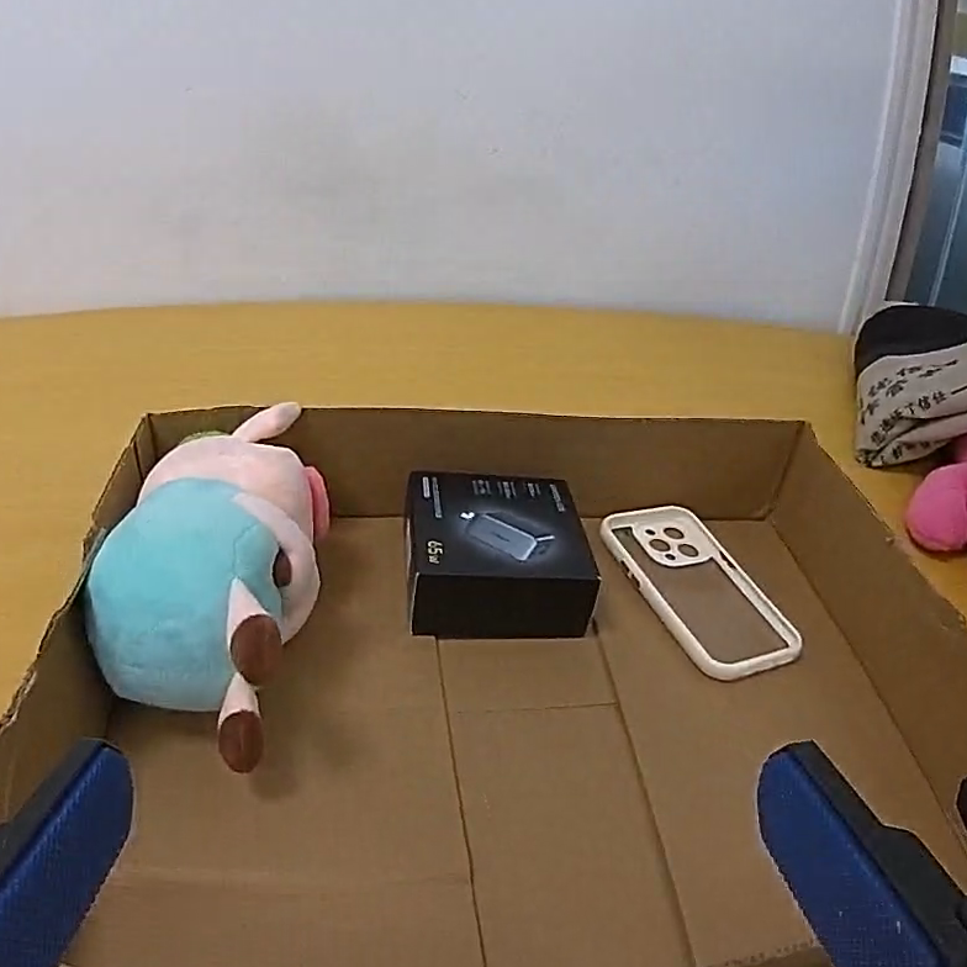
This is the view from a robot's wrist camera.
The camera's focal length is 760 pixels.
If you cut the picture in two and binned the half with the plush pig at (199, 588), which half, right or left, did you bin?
Left
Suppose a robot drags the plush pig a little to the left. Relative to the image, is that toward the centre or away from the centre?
Away from the centre
